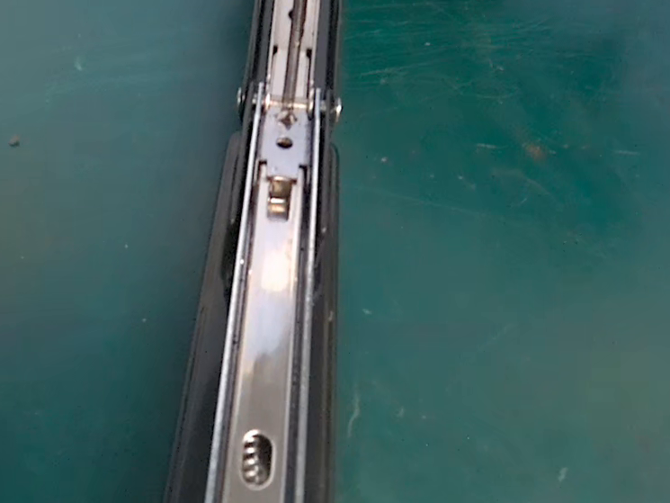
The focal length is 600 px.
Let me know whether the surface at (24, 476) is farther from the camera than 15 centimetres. No.
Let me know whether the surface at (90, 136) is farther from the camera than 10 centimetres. Yes.
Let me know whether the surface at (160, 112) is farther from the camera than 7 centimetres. Yes.
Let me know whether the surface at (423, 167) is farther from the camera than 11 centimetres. Yes.
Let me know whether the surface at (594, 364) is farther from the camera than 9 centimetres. Yes.
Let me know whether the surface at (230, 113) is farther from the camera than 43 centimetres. No.
